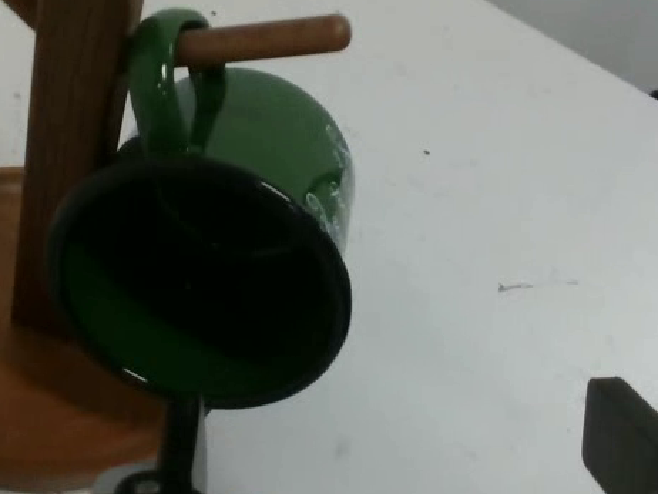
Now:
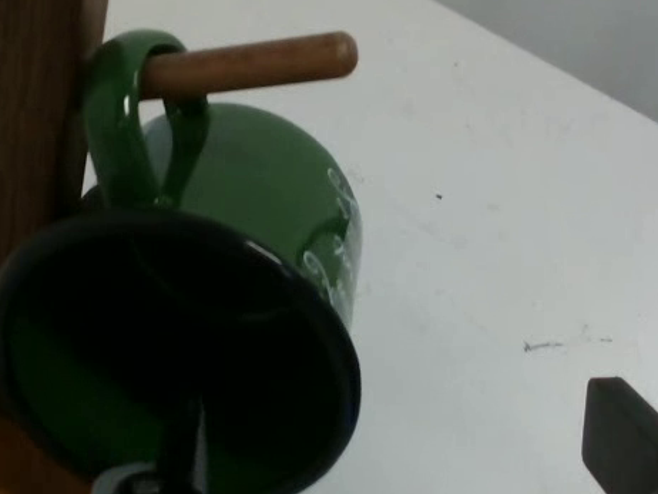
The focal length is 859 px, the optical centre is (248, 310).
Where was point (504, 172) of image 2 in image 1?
[485, 130]
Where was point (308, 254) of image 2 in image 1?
[310, 194]
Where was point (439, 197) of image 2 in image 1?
[426, 152]
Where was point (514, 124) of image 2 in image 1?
[496, 85]
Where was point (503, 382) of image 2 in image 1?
[476, 316]
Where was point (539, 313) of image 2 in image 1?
[510, 257]
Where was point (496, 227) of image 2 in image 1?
[475, 179]
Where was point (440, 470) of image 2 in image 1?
[418, 389]
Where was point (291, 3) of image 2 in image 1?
out of view
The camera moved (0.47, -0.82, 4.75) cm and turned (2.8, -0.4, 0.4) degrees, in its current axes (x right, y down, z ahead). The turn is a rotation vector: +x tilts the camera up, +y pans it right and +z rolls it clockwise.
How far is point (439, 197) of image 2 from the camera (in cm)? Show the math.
Same point in image 1: (426, 152)
Lens distortion: small
With the camera's turn undone = (426, 152) rotated by (-2.8, 0.4, -0.4) degrees = (430, 194)
Shift in x = 430 - 439 = -9 px, too small to triangulate
Depth ≈ 44.2 cm
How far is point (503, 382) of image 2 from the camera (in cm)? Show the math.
Same point in image 1: (476, 316)
Lens distortion: small
With the camera's turn undone = (476, 316) rotated by (-2.8, 0.4, -0.4) degrees = (483, 356)
Shift in y = 356 - 382 = -26 px
Pixels from centre = 356 - 310 = 46 px
Depth = (focal length × move down - pixels from centre × move ahead) / shift = (859 × (-0.82) - 46 × 4.75) / (-26) = (-704.38 - 218.5) / (-26) = -922.88 / (-26) = 35.5 cm
